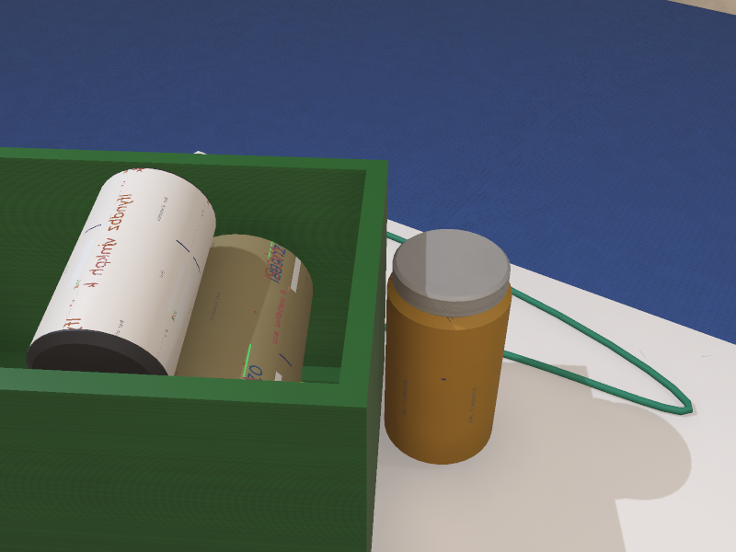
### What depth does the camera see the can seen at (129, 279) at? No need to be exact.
~37 cm

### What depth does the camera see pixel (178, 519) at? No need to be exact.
~38 cm

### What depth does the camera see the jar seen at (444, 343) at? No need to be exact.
~43 cm

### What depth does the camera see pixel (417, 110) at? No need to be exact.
~256 cm

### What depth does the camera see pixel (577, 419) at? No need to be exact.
~54 cm

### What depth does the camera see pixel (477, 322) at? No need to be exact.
~43 cm

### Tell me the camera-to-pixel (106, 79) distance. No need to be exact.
~274 cm

